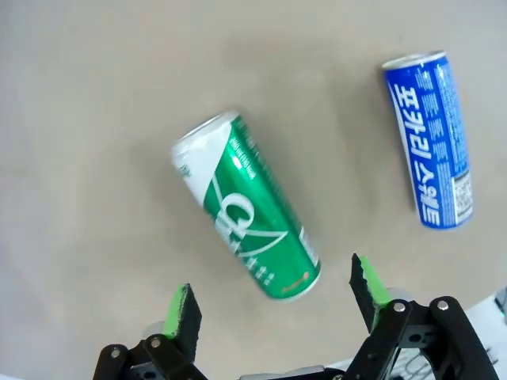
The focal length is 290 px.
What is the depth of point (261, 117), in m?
0.206
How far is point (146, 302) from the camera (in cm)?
25.9
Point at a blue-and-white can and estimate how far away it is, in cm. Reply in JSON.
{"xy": [429, 138], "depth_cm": 17.0}
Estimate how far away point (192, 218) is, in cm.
23.1
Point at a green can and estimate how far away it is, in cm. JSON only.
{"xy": [245, 206], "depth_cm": 17.3}
